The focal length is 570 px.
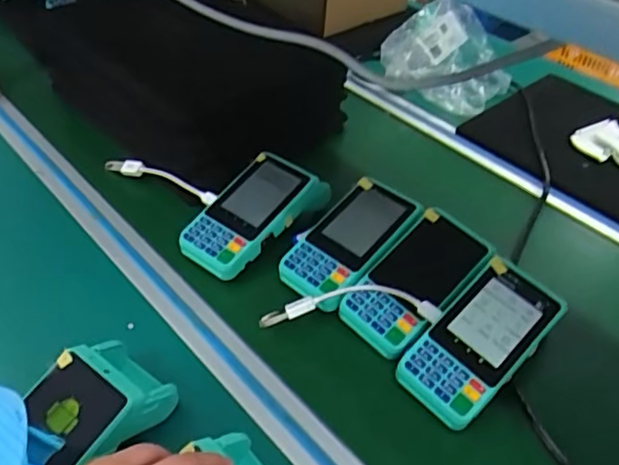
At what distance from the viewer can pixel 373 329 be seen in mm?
518

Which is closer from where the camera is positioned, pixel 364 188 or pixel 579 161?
pixel 364 188

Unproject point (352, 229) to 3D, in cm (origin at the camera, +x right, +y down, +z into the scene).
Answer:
(4.4, -0.3, 57.8)

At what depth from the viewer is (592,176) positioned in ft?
2.380

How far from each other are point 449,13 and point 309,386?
24.64 inches

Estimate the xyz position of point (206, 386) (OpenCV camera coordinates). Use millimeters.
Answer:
(-87, 130, 487)

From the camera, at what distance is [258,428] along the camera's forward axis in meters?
0.465

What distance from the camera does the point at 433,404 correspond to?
1.546 ft

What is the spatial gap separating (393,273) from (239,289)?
15.6 cm

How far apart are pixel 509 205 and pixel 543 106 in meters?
0.212

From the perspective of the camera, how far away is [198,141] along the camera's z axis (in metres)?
0.639

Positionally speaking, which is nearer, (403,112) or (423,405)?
(423,405)

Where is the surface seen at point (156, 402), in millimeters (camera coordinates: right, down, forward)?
(-116, 129, 437)

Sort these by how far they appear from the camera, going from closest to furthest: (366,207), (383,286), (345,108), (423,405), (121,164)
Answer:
(423,405), (383,286), (366,207), (121,164), (345,108)

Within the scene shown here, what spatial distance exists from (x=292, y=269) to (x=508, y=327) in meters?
0.204

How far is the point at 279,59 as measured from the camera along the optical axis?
2.205 ft

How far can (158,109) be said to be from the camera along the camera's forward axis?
1.974ft

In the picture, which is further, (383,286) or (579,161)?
(579,161)

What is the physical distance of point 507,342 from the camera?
486 mm

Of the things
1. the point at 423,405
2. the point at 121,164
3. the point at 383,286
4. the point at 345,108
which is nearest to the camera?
the point at 423,405

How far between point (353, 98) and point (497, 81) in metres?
0.226

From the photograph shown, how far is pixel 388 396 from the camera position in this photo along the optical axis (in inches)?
19.36

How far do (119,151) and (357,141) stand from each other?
31.5 centimetres
